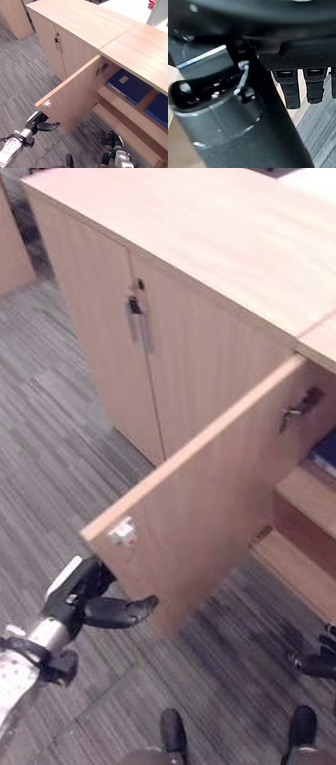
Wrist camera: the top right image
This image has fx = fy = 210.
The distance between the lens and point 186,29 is 6 cm.
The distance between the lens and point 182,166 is 45 cm.
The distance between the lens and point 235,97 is 6 cm.
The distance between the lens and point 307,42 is 6 cm.
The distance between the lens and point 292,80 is 13 cm.
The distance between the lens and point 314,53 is 7 cm.
